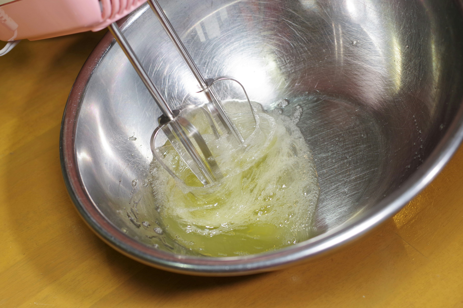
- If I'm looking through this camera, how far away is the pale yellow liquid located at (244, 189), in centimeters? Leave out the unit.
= 44
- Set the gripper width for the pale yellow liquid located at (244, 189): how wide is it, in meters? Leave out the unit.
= 0.12
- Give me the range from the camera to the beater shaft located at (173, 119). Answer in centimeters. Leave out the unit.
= 39
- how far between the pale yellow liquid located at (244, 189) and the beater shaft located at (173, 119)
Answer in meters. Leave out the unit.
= 0.09
